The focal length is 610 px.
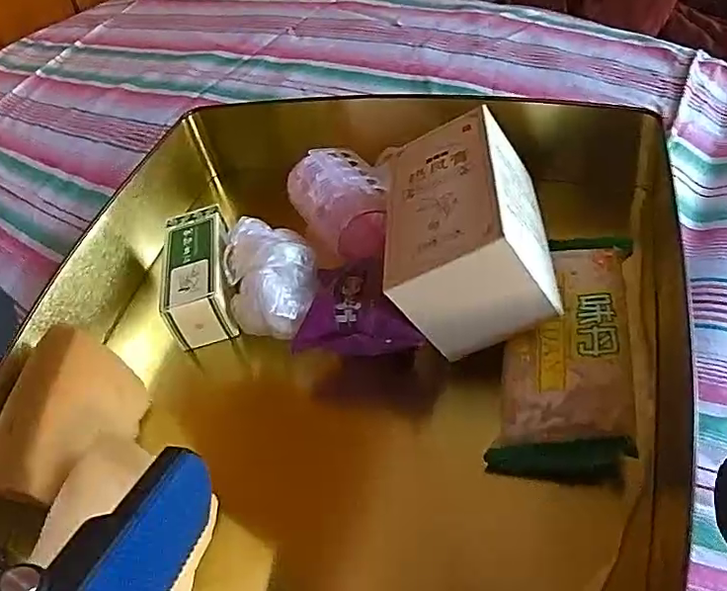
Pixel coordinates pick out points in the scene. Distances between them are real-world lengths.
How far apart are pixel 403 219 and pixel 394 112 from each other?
0.099 metres

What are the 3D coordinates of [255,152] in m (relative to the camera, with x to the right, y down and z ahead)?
(-0.068, -0.086, 0.363)

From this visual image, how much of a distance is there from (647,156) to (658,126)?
0.020m

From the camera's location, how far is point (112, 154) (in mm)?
446

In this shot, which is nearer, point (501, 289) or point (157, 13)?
point (501, 289)

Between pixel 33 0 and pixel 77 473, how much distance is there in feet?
3.062

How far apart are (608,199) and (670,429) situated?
0.498ft

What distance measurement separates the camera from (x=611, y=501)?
20.4 centimetres

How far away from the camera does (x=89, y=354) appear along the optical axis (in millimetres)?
232

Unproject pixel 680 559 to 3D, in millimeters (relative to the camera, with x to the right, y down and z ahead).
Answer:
(83, 74, 139)

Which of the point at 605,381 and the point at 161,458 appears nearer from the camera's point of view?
the point at 161,458

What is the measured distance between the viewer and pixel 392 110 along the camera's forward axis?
317 millimetres

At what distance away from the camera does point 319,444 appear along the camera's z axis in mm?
249

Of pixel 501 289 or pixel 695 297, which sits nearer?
pixel 501 289

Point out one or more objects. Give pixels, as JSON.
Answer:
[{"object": "gold tin", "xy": [668, 373]}]

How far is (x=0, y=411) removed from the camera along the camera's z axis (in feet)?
0.781

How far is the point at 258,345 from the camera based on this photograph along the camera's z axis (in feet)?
0.951

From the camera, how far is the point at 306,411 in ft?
0.854
